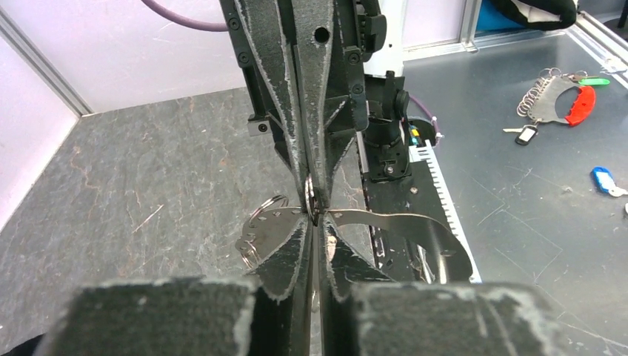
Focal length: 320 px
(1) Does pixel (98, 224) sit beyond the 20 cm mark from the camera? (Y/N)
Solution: Y
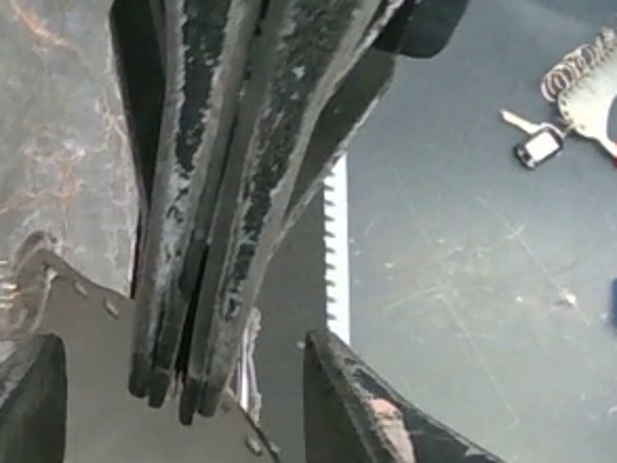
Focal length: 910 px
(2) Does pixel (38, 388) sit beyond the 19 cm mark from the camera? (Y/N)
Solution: N
